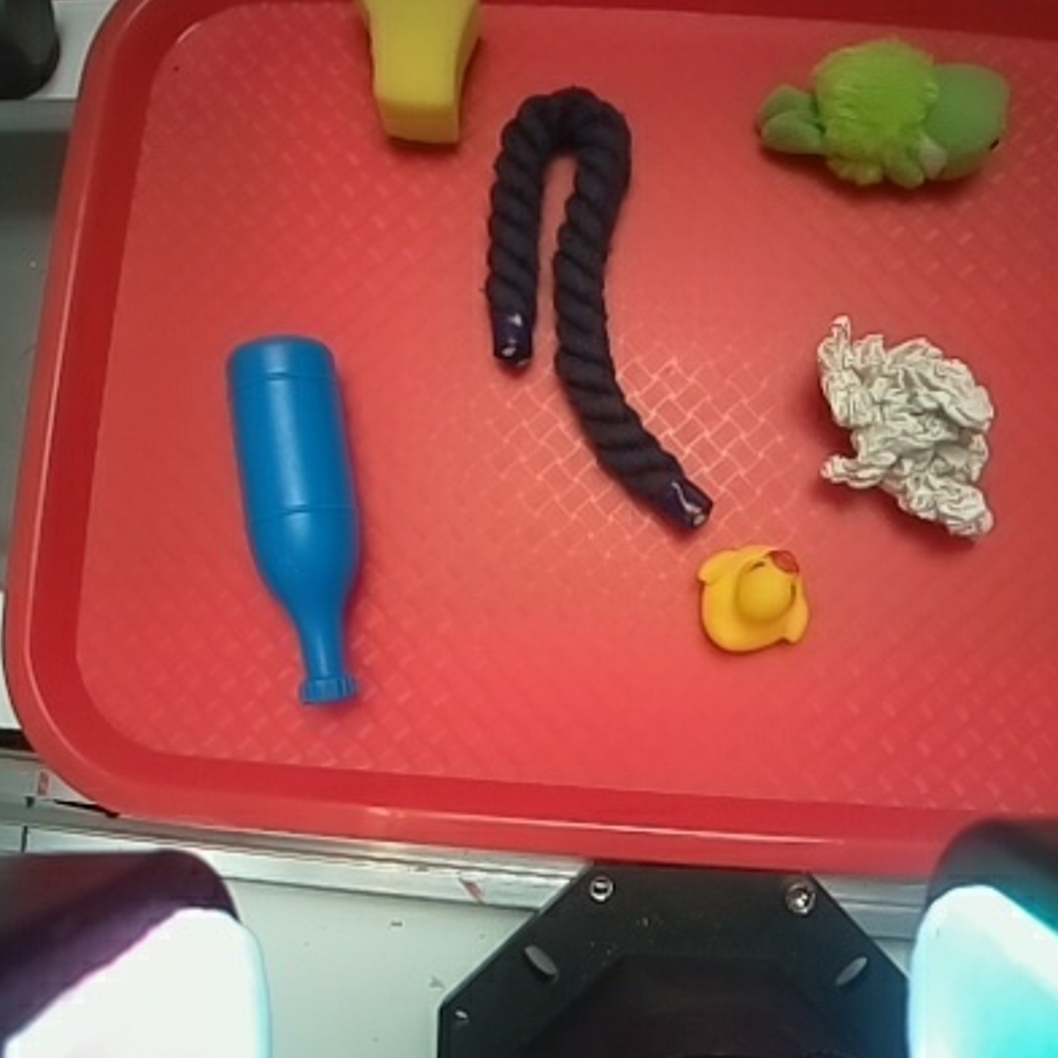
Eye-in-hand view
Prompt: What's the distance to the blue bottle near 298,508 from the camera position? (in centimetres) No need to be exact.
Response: 27 centimetres.

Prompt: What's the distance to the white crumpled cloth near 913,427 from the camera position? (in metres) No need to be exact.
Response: 0.26 metres.

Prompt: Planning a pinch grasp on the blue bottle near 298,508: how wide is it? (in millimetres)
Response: 34 millimetres.

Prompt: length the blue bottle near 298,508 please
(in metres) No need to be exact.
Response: 0.11 metres.

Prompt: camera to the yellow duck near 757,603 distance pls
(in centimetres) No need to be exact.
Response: 28 centimetres.

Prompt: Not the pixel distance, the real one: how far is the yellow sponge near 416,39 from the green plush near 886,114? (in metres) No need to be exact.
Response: 0.15 metres.

